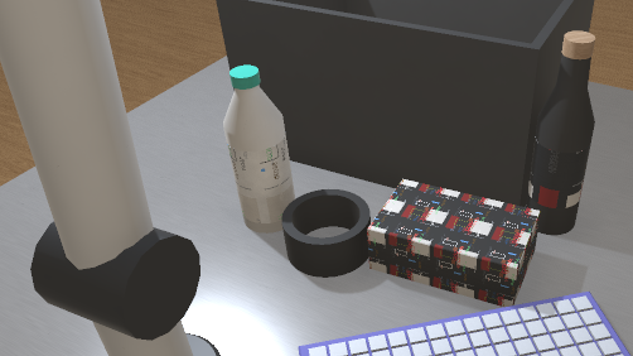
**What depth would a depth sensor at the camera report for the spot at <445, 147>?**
74.0 centimetres

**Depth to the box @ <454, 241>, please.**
63.7 centimetres

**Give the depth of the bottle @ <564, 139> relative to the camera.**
64.0 centimetres

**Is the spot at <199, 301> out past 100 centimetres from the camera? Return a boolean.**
False

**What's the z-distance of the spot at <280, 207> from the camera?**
75.5 centimetres

